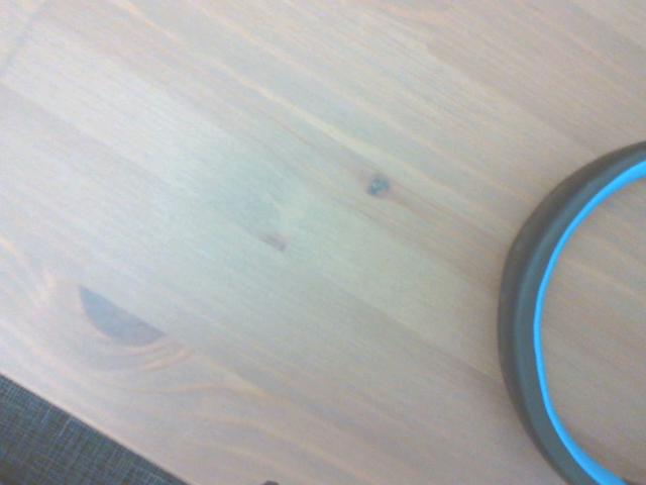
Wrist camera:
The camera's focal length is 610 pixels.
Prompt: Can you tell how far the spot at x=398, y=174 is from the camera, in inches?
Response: Approx. 9.6 inches

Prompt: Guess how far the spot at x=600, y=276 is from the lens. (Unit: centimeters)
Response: Approx. 24.2 centimeters

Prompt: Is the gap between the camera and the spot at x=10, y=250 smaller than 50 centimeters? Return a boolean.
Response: True

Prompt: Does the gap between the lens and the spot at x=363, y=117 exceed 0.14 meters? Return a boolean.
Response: True

